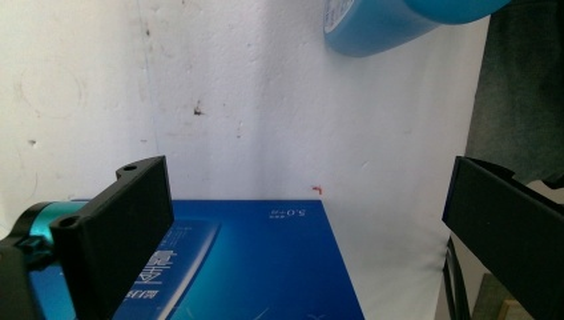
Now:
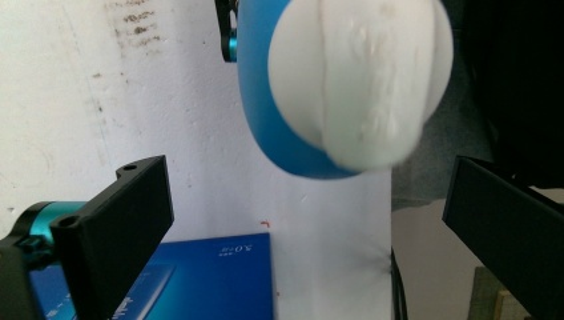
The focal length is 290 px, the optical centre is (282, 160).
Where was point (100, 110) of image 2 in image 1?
[147, 33]
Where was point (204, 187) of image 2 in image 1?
[255, 139]
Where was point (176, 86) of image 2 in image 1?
[239, 14]
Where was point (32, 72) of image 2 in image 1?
out of view
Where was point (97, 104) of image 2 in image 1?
[145, 26]
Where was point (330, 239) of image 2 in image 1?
[386, 215]
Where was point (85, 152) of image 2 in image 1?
[124, 83]
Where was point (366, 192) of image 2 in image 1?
[435, 165]
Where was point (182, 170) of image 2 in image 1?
[233, 116]
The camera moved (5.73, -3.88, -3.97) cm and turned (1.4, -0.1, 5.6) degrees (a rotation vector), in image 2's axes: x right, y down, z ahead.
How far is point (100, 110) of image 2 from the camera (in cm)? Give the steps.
In image 1: (147, 33)
Lens distortion: small
With the camera's turn undone = (147, 33) rotated by (-1.4, 0.1, -5.6) degrees = (138, 55)
Disparity in y = 55 - 110 = -55 px
Pixels from centre = 55 - 160 = -105 px
Depth = (focal length × move down - pixels from centre × move ahead) / disparity = (290 × (-3.88) - (-105) × (-3.97)) / (-55) = (-1125.2 - 416.85) / (-55) = -1542.05 / (-55) = 28.0 cm
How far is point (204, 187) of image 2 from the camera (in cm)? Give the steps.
In image 1: (255, 139)
Lens distortion: small
With the camera's turn undone = (255, 139) rotated by (-1.4, 0.1, -5.6) degrees = (254, 149)
Disparity in x = 254 - 204 = 50 px
Pixels from centre = 254 - 282 = -28 px
Depth = (focal length × move right - pixels from centre × move ahead) / disparity = (290 × 5.73 - (-28) × (-3.97)) / 50 = (1661.7 - 111.16) / 50 = 1550.54 / 50 = 31.0 cm
